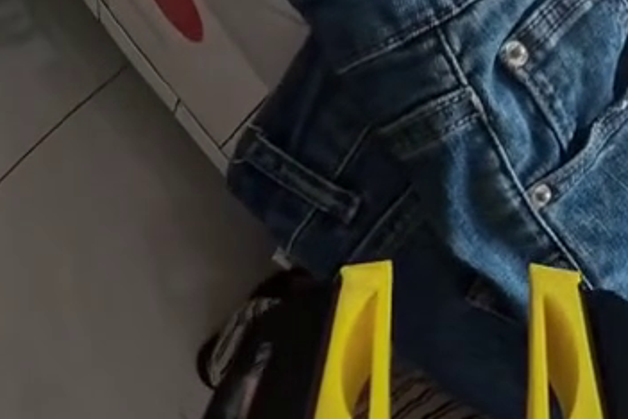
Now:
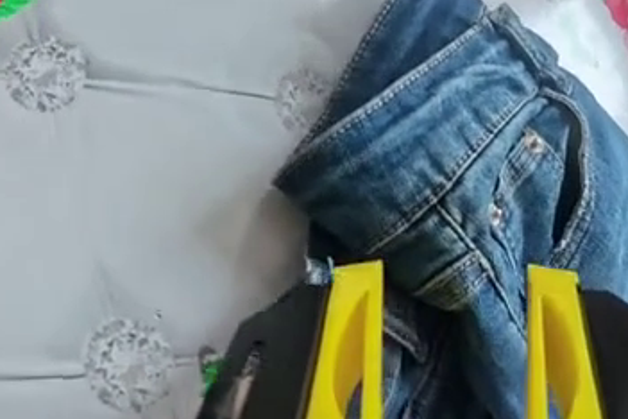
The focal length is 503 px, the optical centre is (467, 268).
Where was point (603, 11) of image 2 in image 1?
out of view
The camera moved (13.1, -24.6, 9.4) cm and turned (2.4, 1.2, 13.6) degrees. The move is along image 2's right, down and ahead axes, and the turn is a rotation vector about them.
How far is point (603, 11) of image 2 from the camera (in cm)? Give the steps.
Same point in image 1: out of view, so can't triangulate
Estimated depth ≈ 43.7 cm
